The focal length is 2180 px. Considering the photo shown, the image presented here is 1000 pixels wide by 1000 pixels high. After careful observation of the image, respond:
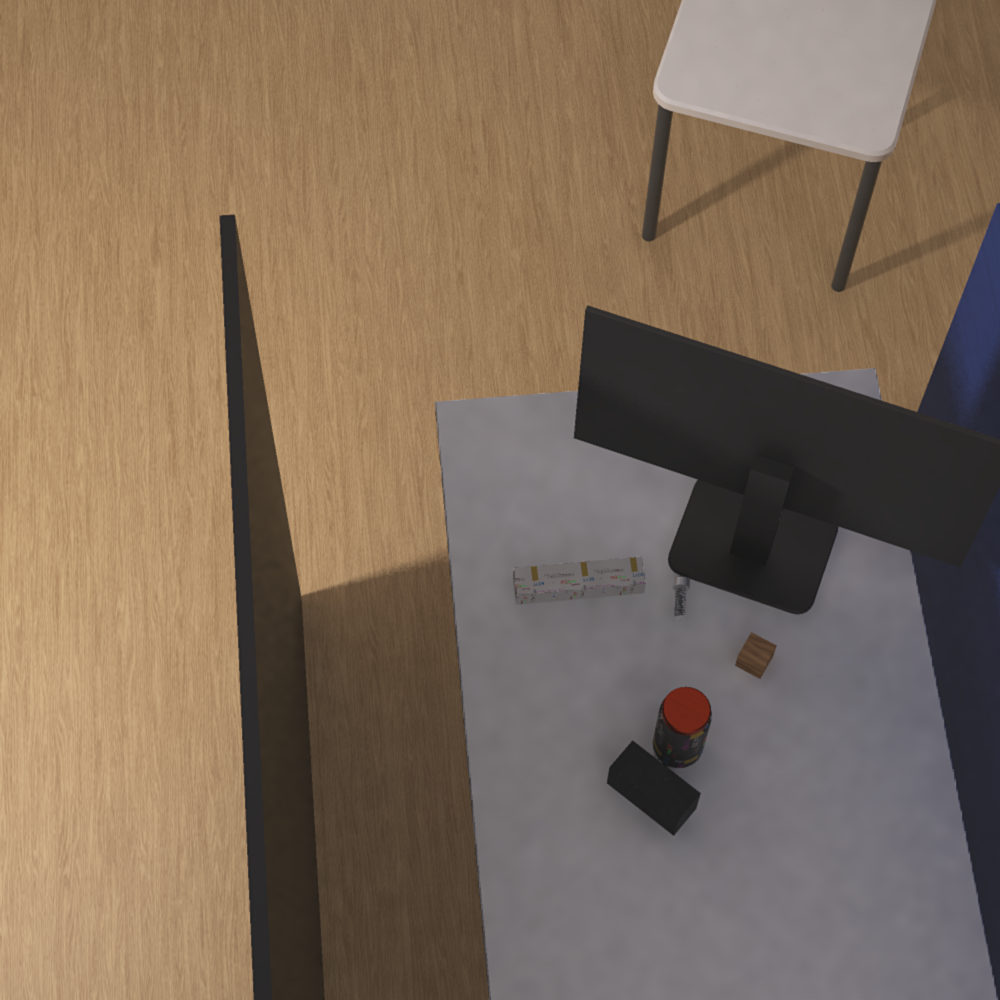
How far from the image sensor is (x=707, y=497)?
320.9 cm

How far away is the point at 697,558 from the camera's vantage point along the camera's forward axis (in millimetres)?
3165

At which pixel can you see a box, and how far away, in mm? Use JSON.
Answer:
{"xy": [579, 580], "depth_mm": 3120}

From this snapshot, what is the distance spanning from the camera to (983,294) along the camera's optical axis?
10.032ft

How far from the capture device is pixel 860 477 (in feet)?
9.496

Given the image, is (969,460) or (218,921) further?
(218,921)

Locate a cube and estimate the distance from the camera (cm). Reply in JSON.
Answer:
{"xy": [755, 655], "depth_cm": 306.6}

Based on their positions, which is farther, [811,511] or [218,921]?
[218,921]

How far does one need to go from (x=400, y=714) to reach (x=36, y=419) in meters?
0.902

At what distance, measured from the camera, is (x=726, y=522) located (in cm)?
319.1

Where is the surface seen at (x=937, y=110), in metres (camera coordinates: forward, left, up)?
(4.405, -0.882, 0.785)

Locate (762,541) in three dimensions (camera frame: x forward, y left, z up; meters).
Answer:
(3.097, -0.372, -0.059)

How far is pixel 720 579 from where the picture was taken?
124.05 inches

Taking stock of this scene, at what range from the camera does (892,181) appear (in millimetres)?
4327

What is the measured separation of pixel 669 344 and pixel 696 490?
48.0 centimetres

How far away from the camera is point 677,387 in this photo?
112.72 inches

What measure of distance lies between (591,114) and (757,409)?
5.553 ft

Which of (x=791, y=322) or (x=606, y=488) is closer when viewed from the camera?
(x=606, y=488)

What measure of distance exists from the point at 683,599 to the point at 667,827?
0.339 meters
